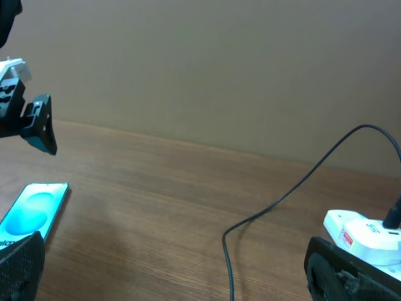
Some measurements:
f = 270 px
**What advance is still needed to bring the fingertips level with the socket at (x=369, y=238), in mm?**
161 mm

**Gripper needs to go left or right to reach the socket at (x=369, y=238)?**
right

